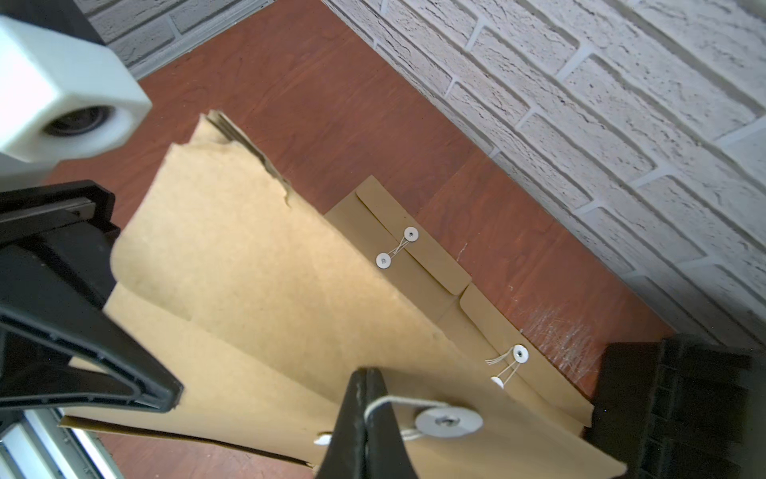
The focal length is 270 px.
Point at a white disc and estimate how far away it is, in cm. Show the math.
Position in the image: (440, 421)
Edges: (415, 422), (482, 422)
Size in the image = 482 - 415 = 67 px
Real size ≈ 2.5 cm
Depth = focal length × real size / size in the image = 270 × 2.5 / 67 = 10.1 cm
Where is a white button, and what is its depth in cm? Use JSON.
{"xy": [411, 232], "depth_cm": 44.7}
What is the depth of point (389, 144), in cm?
49.1
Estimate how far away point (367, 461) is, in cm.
6.3
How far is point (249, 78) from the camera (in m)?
0.496
